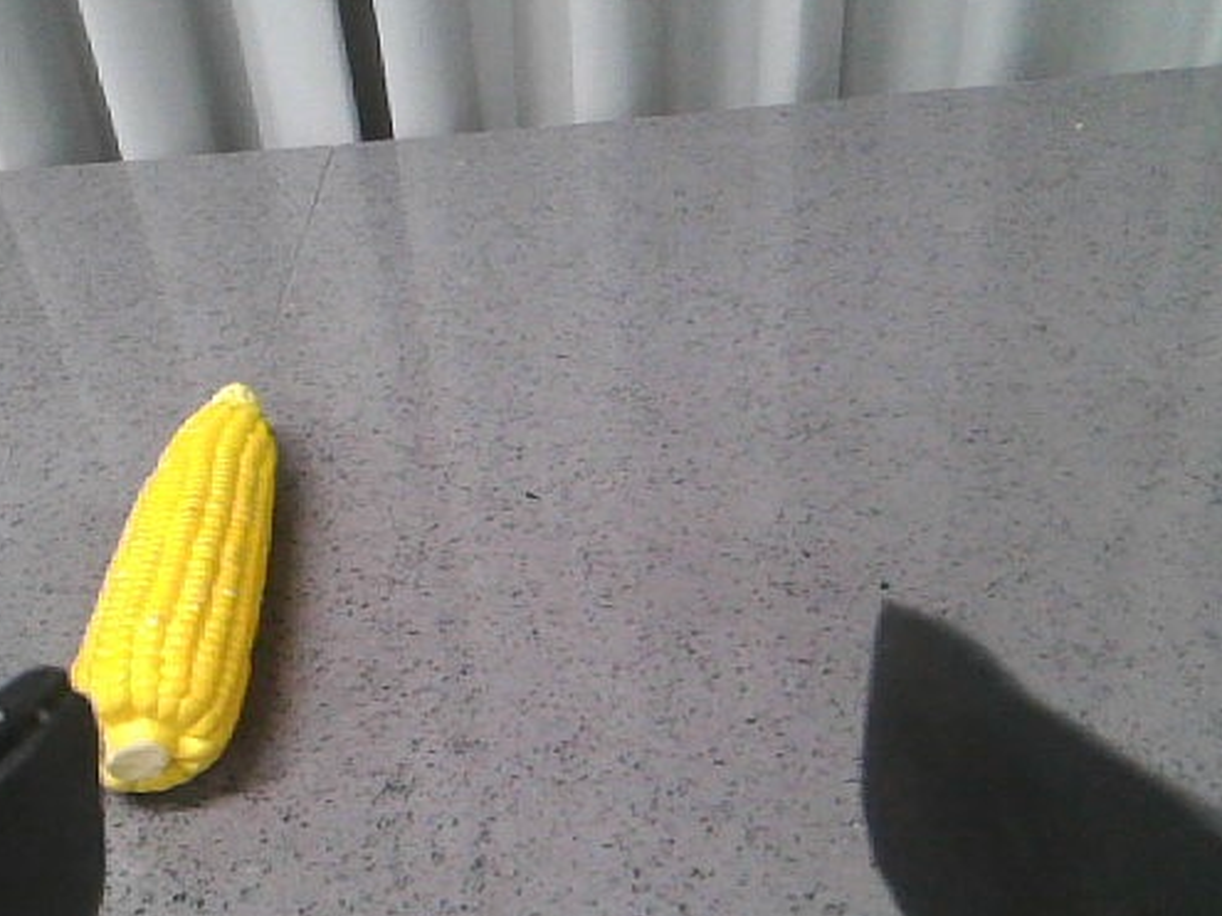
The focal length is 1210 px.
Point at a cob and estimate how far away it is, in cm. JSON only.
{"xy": [164, 657], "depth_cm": 33.7}
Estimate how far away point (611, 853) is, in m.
0.321
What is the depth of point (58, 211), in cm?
70.5
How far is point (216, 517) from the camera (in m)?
0.386
